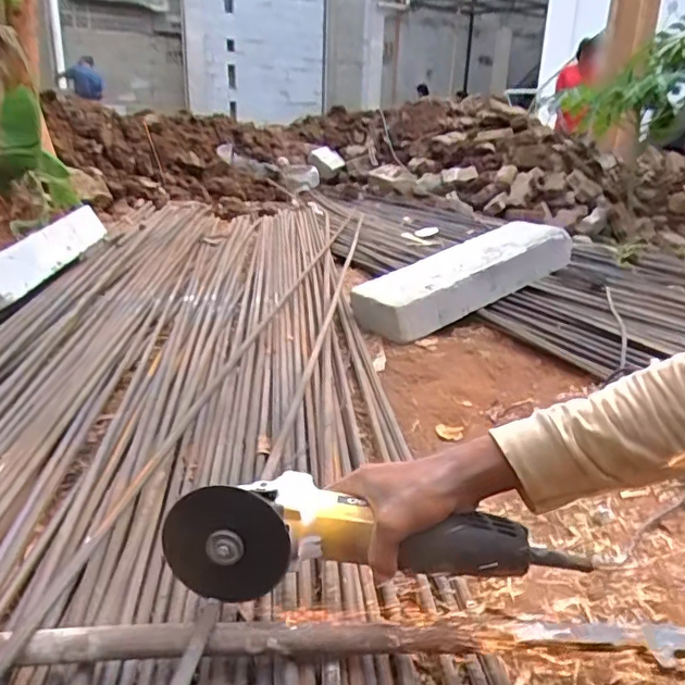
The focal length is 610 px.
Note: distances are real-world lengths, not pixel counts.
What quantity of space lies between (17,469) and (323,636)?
50.1 cm

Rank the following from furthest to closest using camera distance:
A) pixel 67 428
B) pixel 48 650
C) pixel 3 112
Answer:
pixel 3 112, pixel 67 428, pixel 48 650

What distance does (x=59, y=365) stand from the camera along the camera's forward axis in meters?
1.114

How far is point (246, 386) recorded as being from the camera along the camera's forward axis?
1054 millimetres

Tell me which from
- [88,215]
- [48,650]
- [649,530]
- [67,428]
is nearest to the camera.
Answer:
[48,650]

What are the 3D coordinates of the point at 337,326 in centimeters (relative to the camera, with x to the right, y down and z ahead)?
(-1.2, -3.9, 151.9)

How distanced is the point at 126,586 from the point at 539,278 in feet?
4.387

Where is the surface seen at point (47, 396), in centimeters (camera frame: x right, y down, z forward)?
(-47.8, 8.7, 98.6)

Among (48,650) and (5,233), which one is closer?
(48,650)

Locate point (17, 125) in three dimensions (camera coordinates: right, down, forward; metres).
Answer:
(-1.132, -0.757, 2.123)

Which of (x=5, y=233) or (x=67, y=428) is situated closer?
(x=67, y=428)

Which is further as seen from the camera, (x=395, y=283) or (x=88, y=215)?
(x=88, y=215)

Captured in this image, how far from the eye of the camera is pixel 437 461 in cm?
49.5

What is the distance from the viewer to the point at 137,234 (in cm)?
219.4

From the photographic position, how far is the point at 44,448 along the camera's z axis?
0.844 m

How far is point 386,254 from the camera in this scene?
2233mm

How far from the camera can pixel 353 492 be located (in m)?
0.526

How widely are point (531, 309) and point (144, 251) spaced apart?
1.249 m

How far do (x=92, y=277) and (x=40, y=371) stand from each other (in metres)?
0.619

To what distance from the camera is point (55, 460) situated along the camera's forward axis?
0.834 m

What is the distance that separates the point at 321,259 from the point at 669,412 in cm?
153.7

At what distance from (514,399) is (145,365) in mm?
709

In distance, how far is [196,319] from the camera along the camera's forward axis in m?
1.409
